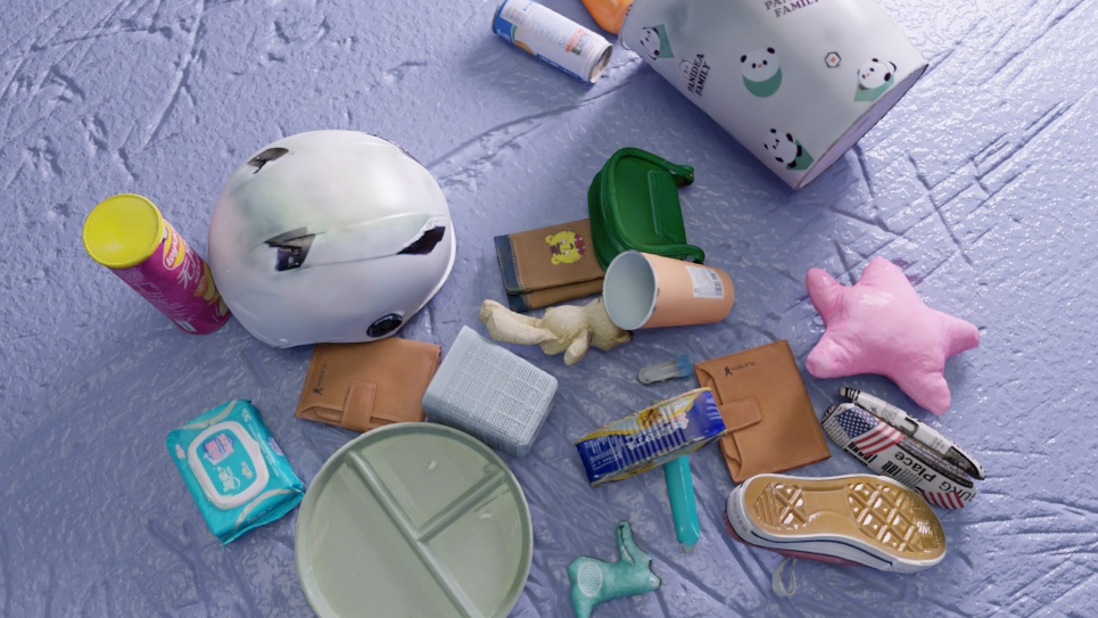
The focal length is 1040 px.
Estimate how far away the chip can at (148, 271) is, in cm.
102.7
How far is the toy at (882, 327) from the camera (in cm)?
107.0
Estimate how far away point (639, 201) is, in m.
1.072
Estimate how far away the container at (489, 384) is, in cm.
104.5
